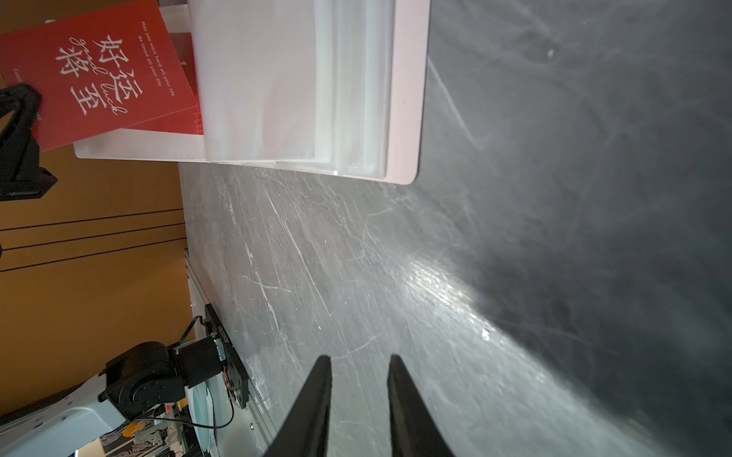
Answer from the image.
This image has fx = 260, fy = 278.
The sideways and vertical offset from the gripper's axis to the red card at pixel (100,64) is 24 cm to the left and 10 cm up.
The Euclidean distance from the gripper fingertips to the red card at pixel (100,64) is 33 cm.
